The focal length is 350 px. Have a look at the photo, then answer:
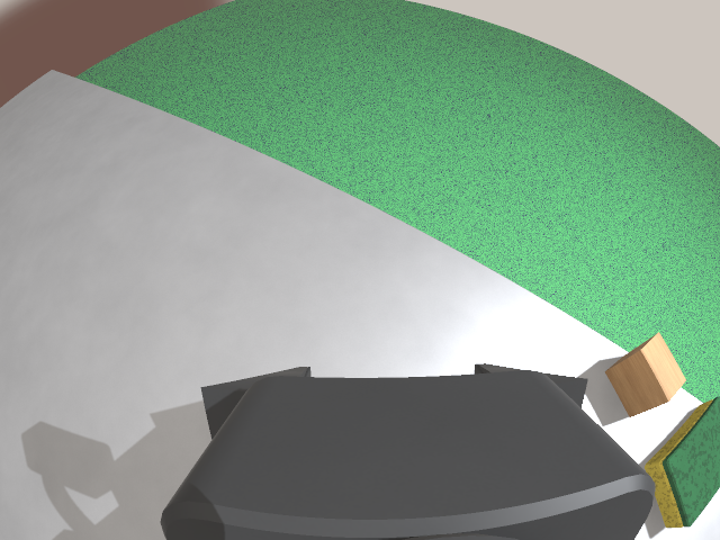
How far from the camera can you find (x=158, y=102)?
196.9 centimetres

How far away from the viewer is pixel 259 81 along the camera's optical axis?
2061 millimetres

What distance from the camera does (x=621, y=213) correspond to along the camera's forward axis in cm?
147.9

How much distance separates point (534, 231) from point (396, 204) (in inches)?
24.18

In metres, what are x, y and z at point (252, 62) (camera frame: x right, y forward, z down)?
(-0.825, 2.266, -1.593)

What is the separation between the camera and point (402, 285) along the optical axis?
0.225 metres

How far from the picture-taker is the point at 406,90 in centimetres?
199.7

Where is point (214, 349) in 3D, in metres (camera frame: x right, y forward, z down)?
(-0.089, 0.196, 0.048)

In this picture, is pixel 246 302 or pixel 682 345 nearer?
pixel 246 302

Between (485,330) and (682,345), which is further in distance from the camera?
(682,345)

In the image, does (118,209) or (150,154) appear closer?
(118,209)

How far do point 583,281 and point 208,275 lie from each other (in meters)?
1.435

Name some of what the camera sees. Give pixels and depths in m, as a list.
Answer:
- sponge (686, 467): 0.125 m
- block (646, 376): 0.155 m

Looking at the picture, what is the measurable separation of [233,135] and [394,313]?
1799 mm

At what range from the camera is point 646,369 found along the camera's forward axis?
15.4cm

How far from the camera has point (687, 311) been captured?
115.3 centimetres

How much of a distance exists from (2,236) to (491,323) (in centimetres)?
49.2

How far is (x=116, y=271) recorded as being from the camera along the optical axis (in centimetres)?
22.4
